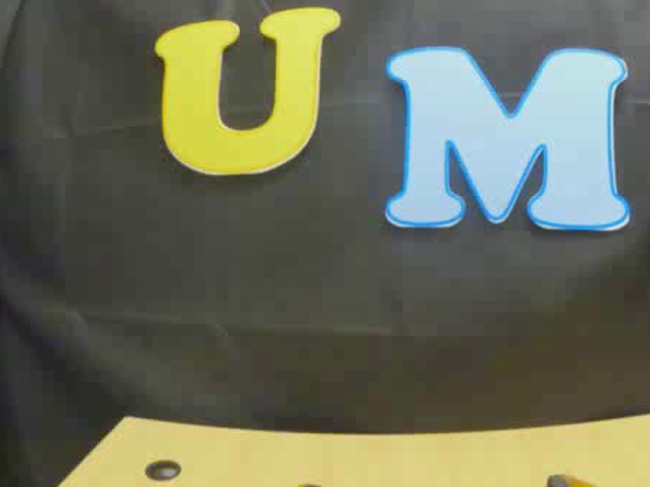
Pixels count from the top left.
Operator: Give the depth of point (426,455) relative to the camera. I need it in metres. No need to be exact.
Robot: 0.59 metres
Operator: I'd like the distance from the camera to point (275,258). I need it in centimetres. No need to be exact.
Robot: 84 centimetres
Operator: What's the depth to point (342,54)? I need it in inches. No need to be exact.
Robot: 32 inches
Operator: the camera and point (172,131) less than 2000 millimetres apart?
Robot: yes
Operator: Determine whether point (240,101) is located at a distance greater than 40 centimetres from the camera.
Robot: yes
